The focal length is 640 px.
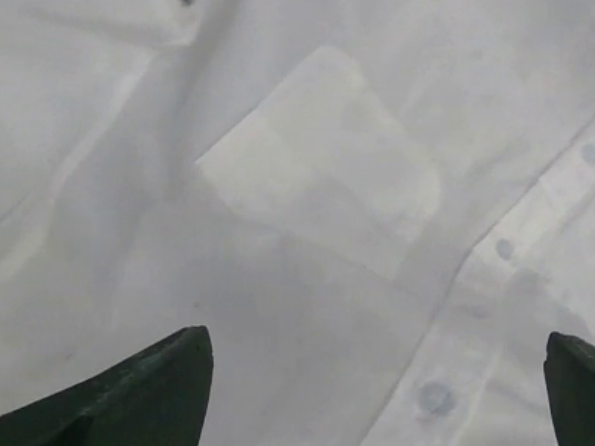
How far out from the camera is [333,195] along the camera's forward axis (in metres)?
0.335

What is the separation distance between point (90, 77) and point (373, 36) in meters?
0.147

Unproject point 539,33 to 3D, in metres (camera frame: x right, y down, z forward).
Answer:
(0.149, -0.117, 0.381)

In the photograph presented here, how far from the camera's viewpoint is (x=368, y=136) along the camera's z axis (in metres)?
0.350

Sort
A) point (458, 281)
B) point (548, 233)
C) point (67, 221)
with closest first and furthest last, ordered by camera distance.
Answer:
1. point (67, 221)
2. point (458, 281)
3. point (548, 233)

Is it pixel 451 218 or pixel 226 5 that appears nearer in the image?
pixel 226 5

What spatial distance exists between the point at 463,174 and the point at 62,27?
0.216 meters

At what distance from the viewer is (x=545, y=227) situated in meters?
0.374

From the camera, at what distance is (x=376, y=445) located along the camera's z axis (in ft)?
0.748

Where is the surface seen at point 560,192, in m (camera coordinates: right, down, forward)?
(0.163, -0.020, 0.378)

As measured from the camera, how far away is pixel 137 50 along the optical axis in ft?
1.041

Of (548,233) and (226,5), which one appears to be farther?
(548,233)

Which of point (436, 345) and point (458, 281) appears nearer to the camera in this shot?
point (436, 345)

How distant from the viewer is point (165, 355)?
0.124 m

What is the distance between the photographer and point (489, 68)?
373 millimetres

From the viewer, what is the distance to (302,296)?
0.263m

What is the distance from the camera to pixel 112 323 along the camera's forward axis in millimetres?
293

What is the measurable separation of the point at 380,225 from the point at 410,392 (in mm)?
124

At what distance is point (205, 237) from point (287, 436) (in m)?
0.092

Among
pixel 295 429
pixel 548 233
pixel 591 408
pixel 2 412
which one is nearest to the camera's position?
pixel 591 408

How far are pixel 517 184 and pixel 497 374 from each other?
16.8cm

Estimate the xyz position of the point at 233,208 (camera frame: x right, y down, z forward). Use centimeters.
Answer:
(-2.8, -0.6, 30.1)

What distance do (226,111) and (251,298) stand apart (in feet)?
0.305
